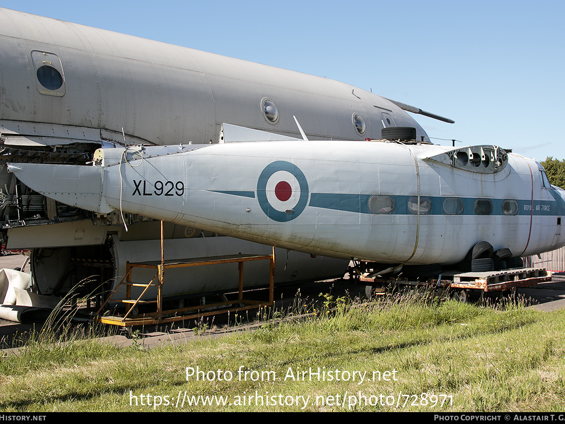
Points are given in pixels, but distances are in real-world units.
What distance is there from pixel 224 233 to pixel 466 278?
6.19m

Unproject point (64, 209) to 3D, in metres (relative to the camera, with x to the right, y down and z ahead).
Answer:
(-4.43, -0.04, 10.60)

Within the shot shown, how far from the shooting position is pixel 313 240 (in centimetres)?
1110

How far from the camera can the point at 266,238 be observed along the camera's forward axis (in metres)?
10.9

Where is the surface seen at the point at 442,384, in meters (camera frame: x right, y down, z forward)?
(2.01, 2.18, 6.50)

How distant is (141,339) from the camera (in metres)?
10.3

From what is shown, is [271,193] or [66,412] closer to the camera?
[66,412]

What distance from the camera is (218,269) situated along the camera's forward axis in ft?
41.7

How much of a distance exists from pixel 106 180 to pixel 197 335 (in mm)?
3388

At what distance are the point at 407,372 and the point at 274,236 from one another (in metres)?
4.53

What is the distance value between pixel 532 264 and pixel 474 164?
21.2 ft

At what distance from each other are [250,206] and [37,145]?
4183 mm

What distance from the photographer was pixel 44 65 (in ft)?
33.5

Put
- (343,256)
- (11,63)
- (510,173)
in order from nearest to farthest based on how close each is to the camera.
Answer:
(11,63), (343,256), (510,173)

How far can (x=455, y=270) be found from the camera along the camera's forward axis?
13.4 meters

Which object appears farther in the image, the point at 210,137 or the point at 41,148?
the point at 210,137

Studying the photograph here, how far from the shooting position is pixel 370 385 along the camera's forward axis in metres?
6.65

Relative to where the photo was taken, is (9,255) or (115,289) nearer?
(115,289)

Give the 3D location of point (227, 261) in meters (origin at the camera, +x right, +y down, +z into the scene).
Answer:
(-1.25, 1.12, 11.74)

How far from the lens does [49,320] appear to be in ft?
34.5

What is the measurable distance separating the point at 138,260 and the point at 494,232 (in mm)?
9028

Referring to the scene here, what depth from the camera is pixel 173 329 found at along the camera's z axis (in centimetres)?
1119

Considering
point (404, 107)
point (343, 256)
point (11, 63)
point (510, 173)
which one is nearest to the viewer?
point (11, 63)
